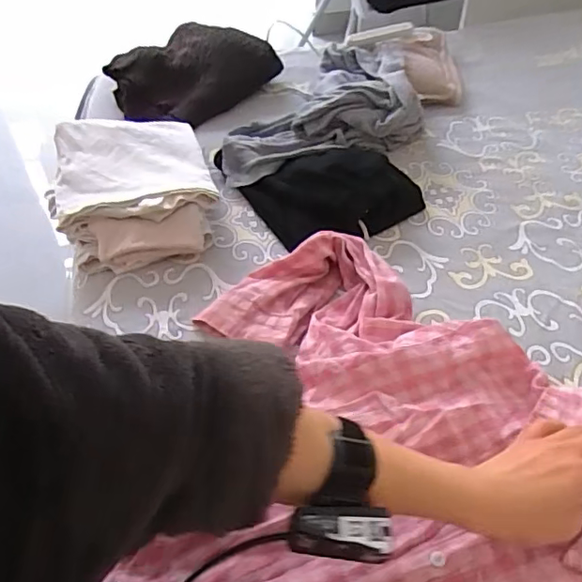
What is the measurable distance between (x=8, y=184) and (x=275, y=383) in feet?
6.977

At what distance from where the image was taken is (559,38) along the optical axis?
3.525ft

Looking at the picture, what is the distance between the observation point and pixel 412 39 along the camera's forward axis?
40.03 inches

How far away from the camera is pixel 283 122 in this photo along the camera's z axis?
880 mm

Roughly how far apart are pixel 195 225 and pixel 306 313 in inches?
7.76

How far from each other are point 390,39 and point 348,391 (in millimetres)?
746

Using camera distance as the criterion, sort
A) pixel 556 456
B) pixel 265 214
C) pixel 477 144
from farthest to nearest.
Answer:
pixel 477 144 → pixel 265 214 → pixel 556 456

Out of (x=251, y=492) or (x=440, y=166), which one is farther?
(x=440, y=166)

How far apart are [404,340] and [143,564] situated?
314 millimetres

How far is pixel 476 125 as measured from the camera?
3.032 feet

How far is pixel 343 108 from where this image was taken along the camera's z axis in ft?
2.746

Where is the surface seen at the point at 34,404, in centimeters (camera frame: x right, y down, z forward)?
(-12.7, 5.6, 27.3)

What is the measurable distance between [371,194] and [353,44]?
1.314 feet

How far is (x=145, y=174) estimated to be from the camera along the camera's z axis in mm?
758

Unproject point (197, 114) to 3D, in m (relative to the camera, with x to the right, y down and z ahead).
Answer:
(-0.160, -0.304, 0.944)

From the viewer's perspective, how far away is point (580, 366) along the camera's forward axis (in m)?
0.588

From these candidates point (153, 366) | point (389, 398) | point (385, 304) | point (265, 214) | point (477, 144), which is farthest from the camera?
point (477, 144)

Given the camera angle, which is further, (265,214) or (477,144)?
(477,144)

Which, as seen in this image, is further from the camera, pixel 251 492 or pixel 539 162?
pixel 539 162

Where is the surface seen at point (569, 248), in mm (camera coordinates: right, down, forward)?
(366, -56, 724)

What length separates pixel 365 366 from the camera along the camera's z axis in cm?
53.8

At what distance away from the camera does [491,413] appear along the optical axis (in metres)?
0.527

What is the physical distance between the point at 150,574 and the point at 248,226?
451 mm
